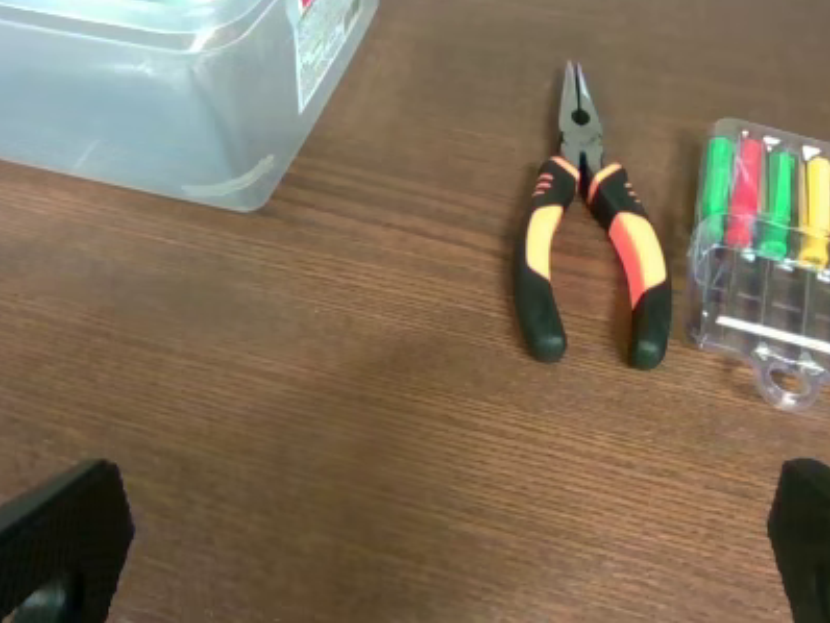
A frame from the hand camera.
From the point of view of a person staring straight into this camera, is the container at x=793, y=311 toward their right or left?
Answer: Left
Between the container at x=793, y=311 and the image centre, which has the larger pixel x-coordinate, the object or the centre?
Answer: The object
